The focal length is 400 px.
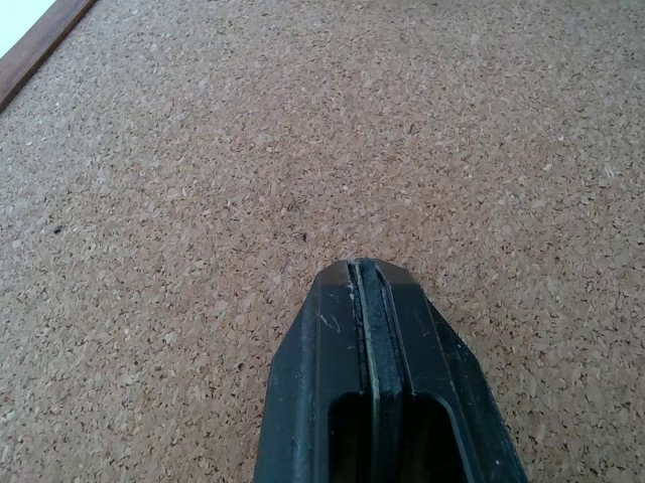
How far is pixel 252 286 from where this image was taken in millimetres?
110

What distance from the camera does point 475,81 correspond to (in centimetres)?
13.6

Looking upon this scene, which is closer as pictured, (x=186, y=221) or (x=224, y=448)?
(x=224, y=448)

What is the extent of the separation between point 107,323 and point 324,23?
0.442 feet

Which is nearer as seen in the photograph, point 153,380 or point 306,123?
point 153,380

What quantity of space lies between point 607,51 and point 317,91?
100 mm

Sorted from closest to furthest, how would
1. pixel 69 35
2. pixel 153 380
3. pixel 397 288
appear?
1. pixel 397 288
2. pixel 153 380
3. pixel 69 35

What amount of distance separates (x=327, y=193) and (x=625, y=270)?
82mm

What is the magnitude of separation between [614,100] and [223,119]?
0.423 feet

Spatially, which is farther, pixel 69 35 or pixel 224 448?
pixel 69 35

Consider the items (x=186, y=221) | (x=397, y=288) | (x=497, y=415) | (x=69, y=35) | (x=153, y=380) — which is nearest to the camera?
(x=497, y=415)

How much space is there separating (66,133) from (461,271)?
0.146 m

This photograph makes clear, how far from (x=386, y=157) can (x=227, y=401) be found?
0.275ft

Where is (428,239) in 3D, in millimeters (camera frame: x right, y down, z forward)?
(30, -1, 111)

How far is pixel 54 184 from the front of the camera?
136 millimetres

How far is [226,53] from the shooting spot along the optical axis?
157 mm

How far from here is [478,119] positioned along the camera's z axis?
0.129 meters

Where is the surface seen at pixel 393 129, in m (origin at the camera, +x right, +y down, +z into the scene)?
(0.023, -0.037, 0.130)

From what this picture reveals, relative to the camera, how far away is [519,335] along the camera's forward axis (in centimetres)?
9.7

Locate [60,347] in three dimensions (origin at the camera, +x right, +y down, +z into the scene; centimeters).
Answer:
(-7.1, 2.9, 10.8)

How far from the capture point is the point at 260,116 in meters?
0.139

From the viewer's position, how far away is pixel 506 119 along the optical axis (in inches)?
5.02

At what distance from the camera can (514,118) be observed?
0.127m
